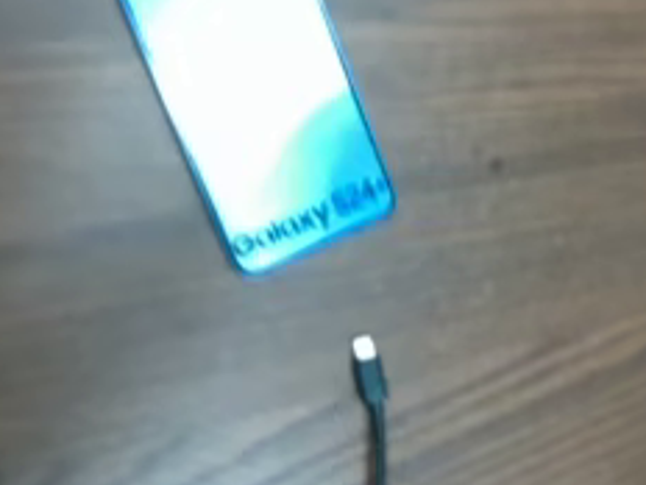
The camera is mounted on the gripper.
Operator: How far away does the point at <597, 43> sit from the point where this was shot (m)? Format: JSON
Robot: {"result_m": 0.419}
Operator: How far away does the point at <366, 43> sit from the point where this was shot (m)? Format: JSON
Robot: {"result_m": 0.389}
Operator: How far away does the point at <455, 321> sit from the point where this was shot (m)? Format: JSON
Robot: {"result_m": 0.418}
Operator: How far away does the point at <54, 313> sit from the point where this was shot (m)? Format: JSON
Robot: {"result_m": 0.370}
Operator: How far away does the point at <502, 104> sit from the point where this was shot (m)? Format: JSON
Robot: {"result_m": 0.410}
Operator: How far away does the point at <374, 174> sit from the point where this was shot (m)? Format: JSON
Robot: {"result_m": 0.389}
